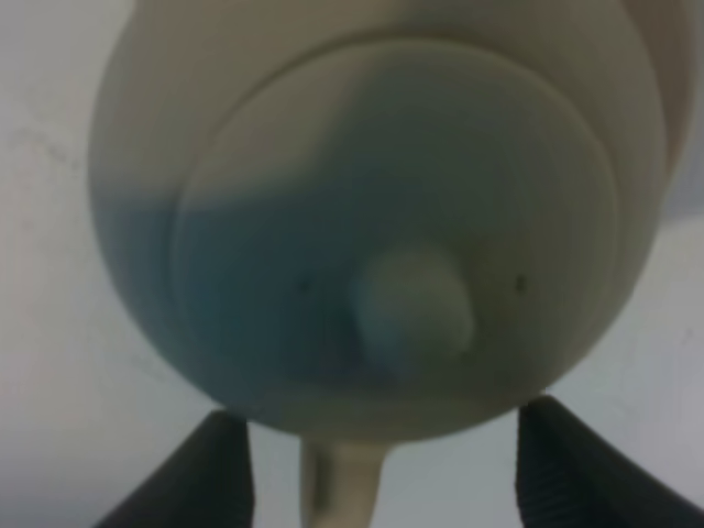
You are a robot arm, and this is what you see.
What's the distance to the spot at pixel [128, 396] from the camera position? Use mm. Roughly 190 mm.
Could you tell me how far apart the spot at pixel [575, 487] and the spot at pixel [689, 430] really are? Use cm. 12 cm
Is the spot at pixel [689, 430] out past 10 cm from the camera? yes
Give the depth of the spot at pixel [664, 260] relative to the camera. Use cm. It's roughly 17 cm from the lens.
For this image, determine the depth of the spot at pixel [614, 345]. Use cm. It's about 18 cm away.
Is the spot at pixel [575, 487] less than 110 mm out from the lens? yes
